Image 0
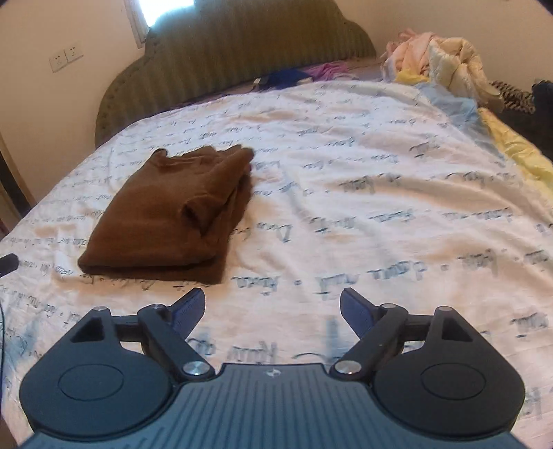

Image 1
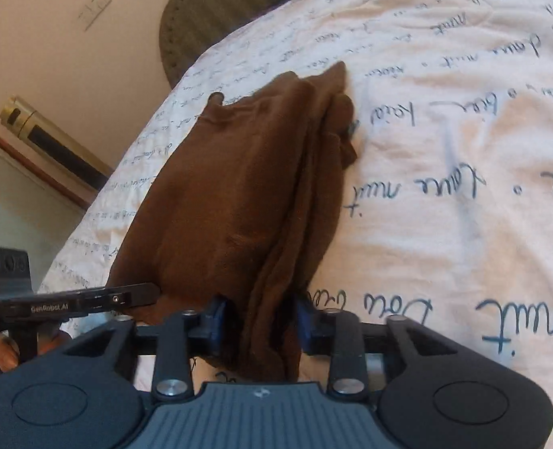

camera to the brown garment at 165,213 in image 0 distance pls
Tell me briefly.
About 0.271 m.
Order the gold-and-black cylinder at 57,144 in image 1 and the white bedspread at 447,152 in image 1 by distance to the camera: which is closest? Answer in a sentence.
It's the white bedspread.
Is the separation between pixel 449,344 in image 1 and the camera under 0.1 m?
Yes
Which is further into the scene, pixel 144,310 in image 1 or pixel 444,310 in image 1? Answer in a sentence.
Pixel 144,310 in image 1, it's more distant.
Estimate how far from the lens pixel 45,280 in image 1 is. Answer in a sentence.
The camera is 0.603 m from pixel 45,280 in image 1.
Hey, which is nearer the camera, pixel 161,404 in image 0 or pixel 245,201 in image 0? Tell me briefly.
Going with pixel 161,404 in image 0.
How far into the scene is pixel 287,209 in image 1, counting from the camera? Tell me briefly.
0.153 m.
